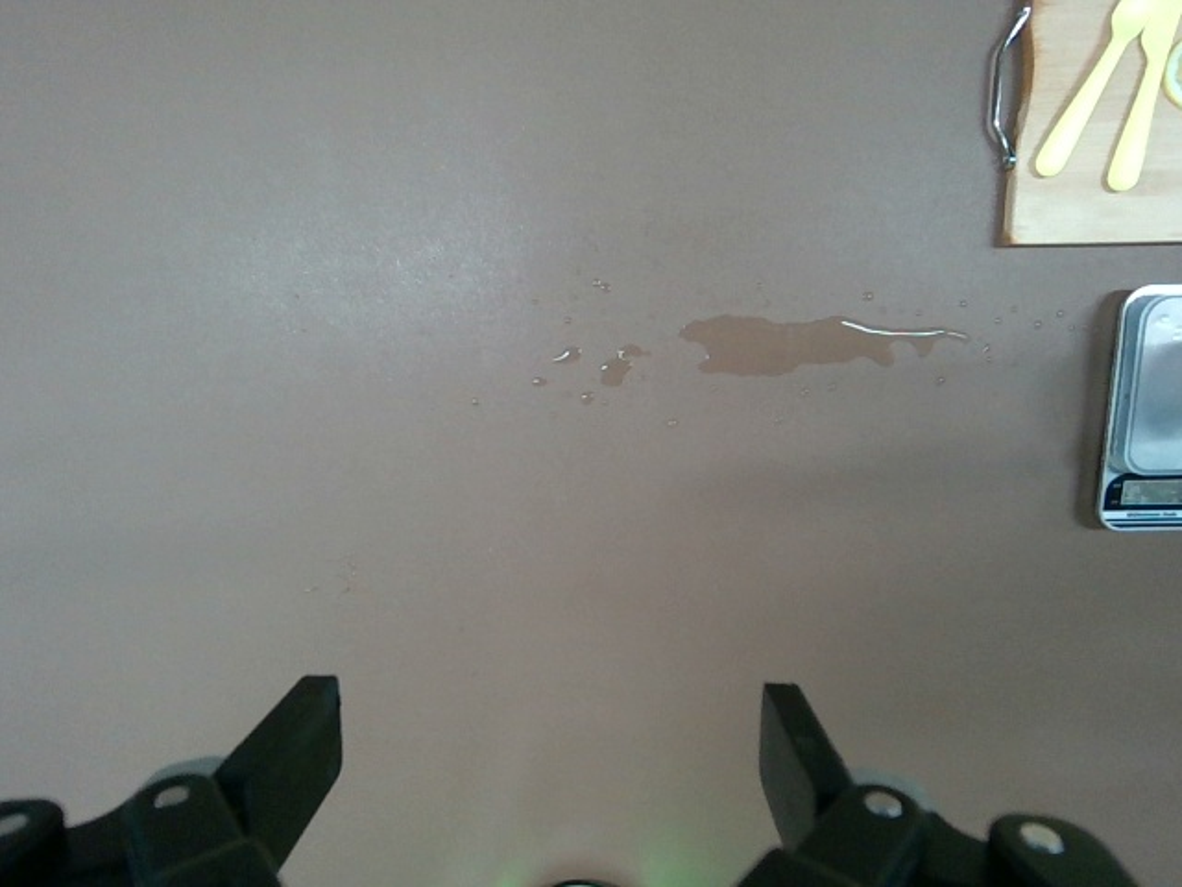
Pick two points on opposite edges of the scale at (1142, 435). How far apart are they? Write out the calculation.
Actual span ≈ 20.0 cm
Edges: (1139, 289), (1139, 529)
Span in pixels = 529 − 289 = 240 px
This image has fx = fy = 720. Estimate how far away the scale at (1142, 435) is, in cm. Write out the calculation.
Distance = focal length × actual span ÷ span in pixels = 720 × 20.0 ÷ 240 = 60.0 cm
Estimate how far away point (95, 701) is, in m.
0.684
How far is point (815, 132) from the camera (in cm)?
56.4
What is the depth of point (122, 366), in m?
0.617
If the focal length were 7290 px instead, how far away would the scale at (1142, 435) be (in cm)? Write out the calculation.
Distance = focal length × actual span ÷ span in pixels = 7290 × 20.0 ÷ 240 = 607.5 cm
